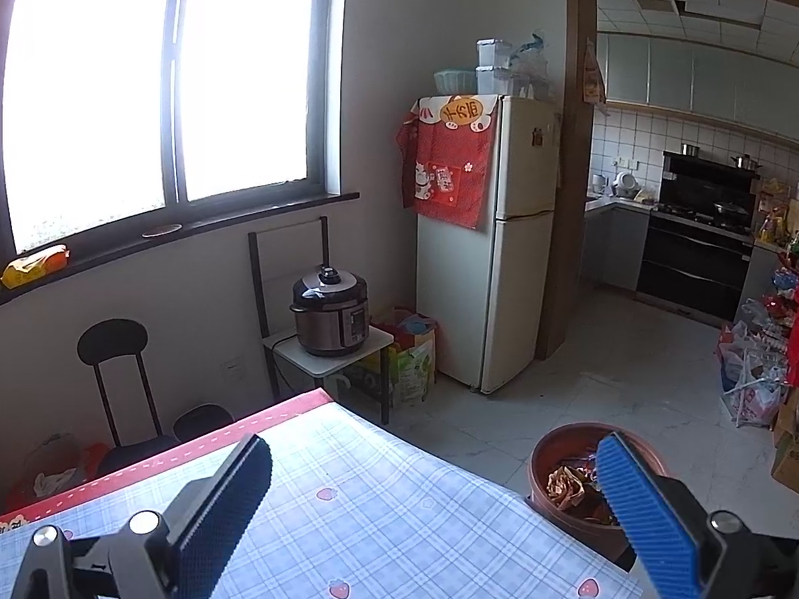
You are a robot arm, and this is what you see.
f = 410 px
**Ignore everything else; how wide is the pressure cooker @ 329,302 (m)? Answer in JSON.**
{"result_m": 0.279}

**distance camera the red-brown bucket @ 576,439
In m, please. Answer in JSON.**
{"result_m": 0.740}

